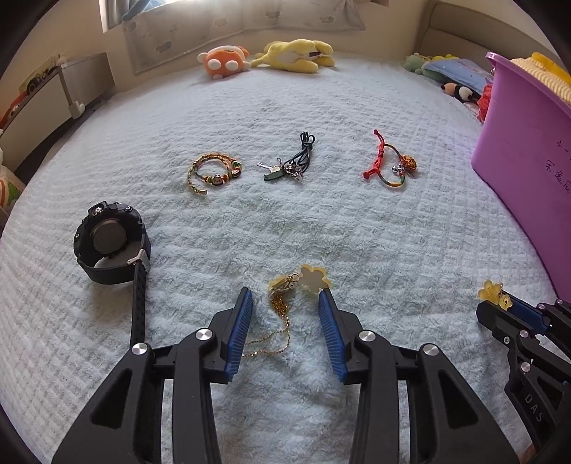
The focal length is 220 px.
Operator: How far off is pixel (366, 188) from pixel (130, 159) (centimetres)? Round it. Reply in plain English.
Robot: Straight-line distance, pixel (130, 159) to pixel (366, 188): 30 centimetres.
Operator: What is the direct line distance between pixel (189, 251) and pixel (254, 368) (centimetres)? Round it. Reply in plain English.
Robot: As the crow flies, pixel (189, 251) to pixel (254, 368) is 9 centimetres.
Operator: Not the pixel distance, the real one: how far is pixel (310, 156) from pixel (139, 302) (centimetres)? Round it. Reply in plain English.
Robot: The distance separating pixel (310, 156) and pixel (139, 302) is roughly 20 centimetres.
